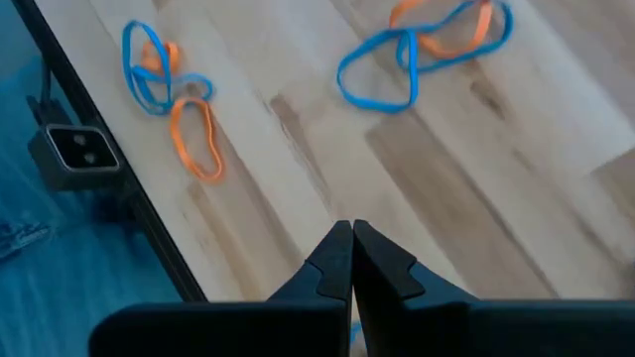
depth at point column 204, row 292 (centimeters) ... 27.0
camera-to-point column 385, row 128 distance (centimeters) ... 22.5
range to point column 249, row 22 (centimeters) ... 24.9
direct distance point column 219, row 202–point column 580, row 143 (centimeters) ... 25.4
point column 607, row 28 depth estimate (centimeters) ... 18.8
relative depth point column 219, row 202 wrt point column 453, row 230 (centimeters) ... 4.7
point column 580, row 143 depth (from camera) (centimeters) ... 19.4
d(point column 607, row 28, point column 385, row 128) (centimeters) ... 14.0
